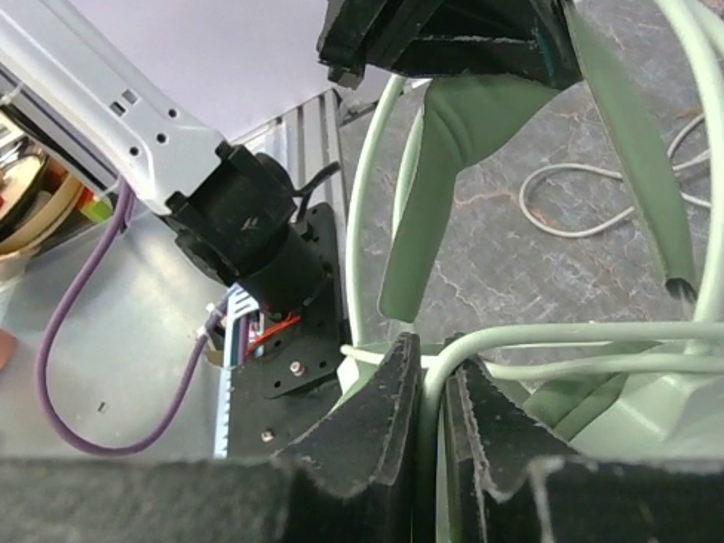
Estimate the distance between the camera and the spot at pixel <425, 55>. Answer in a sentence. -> I'd estimate 224 mm.
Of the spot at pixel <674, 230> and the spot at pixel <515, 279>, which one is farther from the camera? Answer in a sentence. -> The spot at pixel <515, 279>, it's more distant.
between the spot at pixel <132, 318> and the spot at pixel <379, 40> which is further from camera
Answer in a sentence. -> The spot at pixel <132, 318> is the more distant one.
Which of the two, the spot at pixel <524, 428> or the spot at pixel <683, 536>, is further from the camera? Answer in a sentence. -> The spot at pixel <524, 428> is further.
